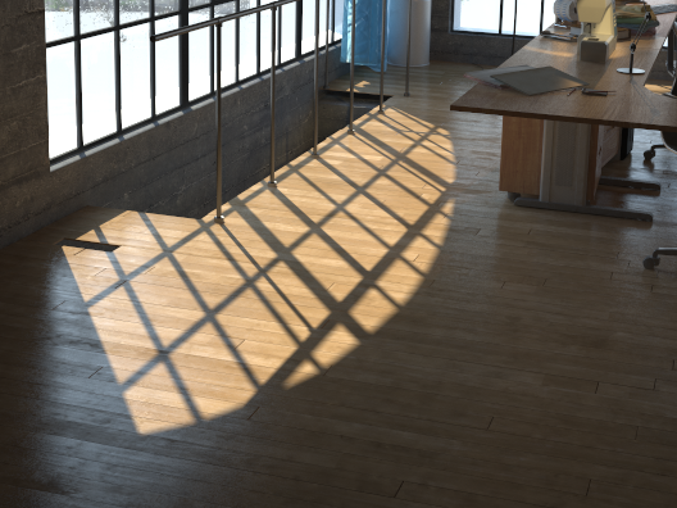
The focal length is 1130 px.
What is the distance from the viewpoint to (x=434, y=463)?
2923mm

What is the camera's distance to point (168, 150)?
5.50 m

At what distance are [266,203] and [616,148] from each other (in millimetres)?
1859

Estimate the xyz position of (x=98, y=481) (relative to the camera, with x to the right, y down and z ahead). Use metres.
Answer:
(-0.57, 0.53, 2.85)

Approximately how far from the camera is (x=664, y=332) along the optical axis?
12.1ft

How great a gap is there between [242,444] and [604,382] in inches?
42.4

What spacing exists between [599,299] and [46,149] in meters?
2.21

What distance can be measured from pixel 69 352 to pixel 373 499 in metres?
1.20

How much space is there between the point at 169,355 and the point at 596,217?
2.12m

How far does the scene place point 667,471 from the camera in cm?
288

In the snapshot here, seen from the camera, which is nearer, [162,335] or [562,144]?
[162,335]

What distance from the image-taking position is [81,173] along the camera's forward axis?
15.8 feet

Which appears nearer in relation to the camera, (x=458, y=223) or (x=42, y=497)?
(x=42, y=497)

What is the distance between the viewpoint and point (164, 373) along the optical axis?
11.1 feet

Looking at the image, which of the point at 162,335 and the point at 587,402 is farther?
the point at 162,335

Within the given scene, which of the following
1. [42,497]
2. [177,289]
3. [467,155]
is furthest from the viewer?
[467,155]

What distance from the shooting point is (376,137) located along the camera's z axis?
608cm

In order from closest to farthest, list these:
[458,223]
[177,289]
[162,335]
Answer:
[162,335]
[177,289]
[458,223]

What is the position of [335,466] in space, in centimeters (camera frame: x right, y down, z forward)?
(0, 52, 291)

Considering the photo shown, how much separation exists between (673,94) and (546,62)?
1.63ft

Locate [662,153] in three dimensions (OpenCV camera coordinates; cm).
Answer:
(172, -52, 588)

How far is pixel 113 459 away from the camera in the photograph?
2.95 m

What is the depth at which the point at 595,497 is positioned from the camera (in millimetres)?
2775
